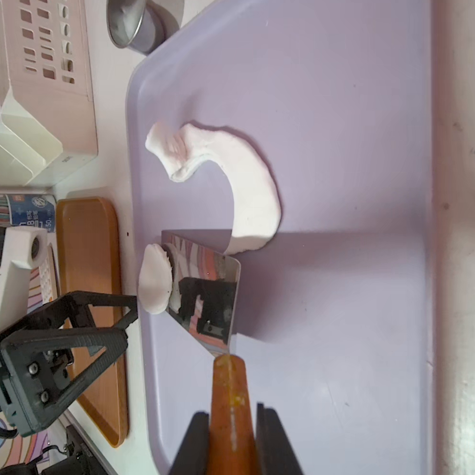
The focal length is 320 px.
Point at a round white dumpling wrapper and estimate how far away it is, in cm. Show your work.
Pixel: (156, 281)
Edges: (153, 314), (158, 243)
Span in pixels = √((158 - 153)² + (314 - 243)²) = 71 px
True span ≈ 6.3 cm
Depth = focal length × true span / span in pixels = 320 × 6.3 / 71 = 28.4 cm
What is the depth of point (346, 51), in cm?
16.7
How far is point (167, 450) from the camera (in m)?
0.342
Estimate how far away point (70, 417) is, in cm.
61.2
